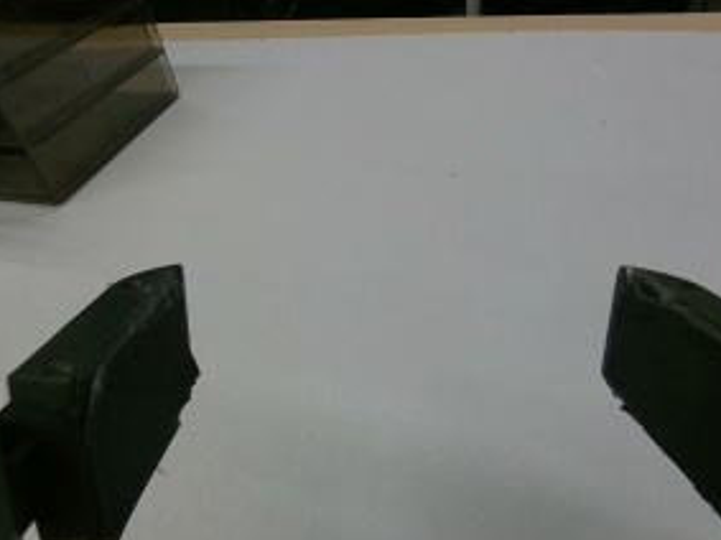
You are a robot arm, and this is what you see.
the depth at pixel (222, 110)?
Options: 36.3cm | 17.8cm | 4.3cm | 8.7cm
36.3cm

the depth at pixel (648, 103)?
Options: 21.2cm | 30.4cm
30.4cm

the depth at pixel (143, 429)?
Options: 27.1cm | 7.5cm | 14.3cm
7.5cm

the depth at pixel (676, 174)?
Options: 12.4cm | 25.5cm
25.5cm

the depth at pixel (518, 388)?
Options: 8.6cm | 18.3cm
18.3cm

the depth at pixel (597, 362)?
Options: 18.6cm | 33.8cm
18.6cm

